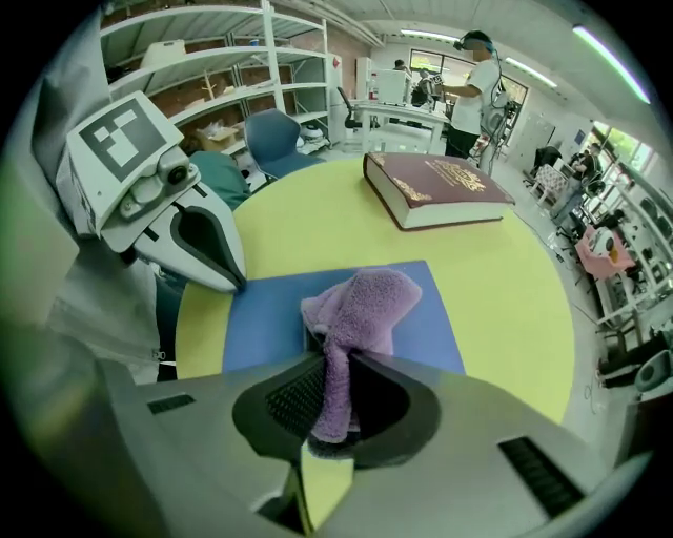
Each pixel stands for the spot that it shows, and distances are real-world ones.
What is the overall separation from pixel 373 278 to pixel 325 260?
0.248ft

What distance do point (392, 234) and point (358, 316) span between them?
0.128 m

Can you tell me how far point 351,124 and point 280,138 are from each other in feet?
5.349

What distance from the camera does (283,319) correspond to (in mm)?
142

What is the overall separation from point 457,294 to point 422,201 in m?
0.109

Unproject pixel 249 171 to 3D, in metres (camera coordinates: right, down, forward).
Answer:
(-1.057, -1.161, 1.526)

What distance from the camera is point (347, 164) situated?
0.295m

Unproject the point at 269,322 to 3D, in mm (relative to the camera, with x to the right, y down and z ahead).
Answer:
(-68, 49, 141)

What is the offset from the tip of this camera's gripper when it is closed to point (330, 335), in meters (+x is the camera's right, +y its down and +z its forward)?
(0.001, -0.008, -0.003)

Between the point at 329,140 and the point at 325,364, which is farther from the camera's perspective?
the point at 329,140

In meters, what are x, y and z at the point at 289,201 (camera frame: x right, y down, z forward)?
(-0.081, -0.113, 0.237)

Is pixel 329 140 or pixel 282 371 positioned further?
pixel 329 140

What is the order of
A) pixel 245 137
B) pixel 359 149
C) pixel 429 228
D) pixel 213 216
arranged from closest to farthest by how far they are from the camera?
pixel 213 216
pixel 429 228
pixel 245 137
pixel 359 149

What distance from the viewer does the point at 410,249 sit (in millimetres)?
180

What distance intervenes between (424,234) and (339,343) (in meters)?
0.174

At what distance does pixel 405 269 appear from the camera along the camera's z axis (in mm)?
166

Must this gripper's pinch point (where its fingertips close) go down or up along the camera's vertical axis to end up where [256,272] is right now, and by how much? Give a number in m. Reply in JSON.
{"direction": "up", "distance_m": 0.051}

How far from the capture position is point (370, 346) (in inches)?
3.98

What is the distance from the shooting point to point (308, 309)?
5.09 inches

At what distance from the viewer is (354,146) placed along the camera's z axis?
7.715 feet

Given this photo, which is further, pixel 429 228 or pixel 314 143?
pixel 314 143

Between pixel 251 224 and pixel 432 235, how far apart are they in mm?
258

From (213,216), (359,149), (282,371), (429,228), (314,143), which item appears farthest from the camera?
(359,149)

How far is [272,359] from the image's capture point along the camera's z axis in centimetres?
12.3

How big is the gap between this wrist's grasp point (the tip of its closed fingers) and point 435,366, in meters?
0.097

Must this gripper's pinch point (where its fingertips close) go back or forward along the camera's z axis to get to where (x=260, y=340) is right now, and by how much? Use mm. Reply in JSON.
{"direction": "forward", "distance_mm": 25}

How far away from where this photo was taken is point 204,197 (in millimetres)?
122
